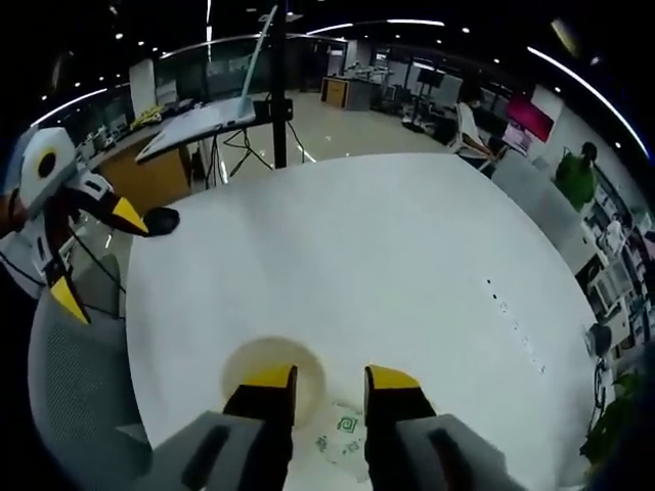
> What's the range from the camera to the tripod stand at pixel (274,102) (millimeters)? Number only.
418
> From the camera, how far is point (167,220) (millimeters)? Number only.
328
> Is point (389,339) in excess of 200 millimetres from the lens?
yes
